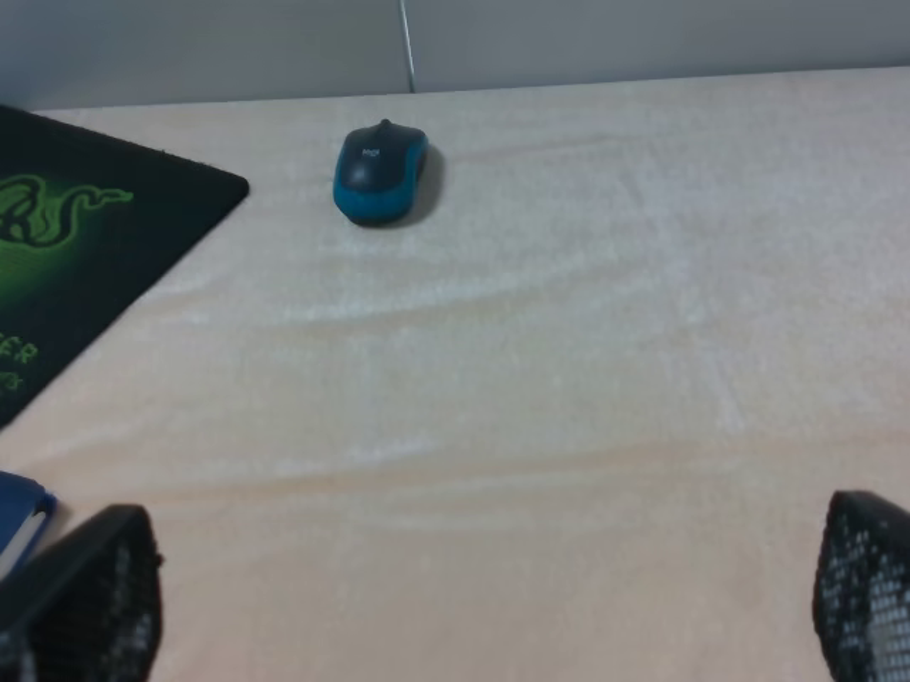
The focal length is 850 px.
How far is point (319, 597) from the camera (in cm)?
39.0
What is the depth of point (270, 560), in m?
0.405
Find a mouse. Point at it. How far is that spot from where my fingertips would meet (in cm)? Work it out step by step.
Where the fingertips would meet: pixel (485, 566), depth ≈ 12.0 cm
Mouse: pixel (380, 171), depth ≈ 54.7 cm
Ahead = object depth - fingertip depth = 54.7 - 12.0 = 42.7 cm
Right of the fingertips ≈ -5.0 cm
Down from the fingertips ≈ -14.3 cm
Distance = √(ahead² + right² + down²) = √(42.7² + (-5.0)² + (-14.3)²) = 45.3 cm
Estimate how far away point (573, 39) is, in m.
0.644
